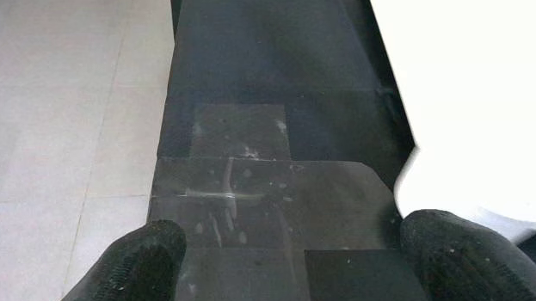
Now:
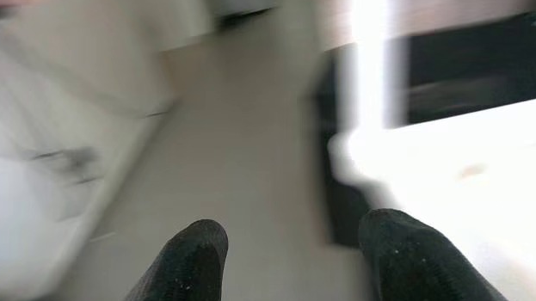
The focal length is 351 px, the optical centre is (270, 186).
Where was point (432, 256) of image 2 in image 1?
on the gripper
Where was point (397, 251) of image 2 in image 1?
on the gripper
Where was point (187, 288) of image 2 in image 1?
on the gripper
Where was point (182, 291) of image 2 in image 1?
on the gripper
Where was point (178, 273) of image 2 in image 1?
on the gripper
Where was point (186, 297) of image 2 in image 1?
on the gripper
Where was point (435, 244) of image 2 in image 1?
on the gripper
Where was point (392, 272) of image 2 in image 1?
on the gripper
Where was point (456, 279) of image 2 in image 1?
on the gripper
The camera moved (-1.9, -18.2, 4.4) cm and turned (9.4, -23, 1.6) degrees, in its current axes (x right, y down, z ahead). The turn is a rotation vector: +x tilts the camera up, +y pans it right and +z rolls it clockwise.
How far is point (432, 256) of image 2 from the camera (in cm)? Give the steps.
Same point in image 1: it moves with the camera, so can't triangulate
Depth by eye: about 7.1 cm
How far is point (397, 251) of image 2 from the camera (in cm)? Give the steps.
Same point in image 1: it moves with the camera, so can't triangulate
Depth by eye: about 7.9 cm
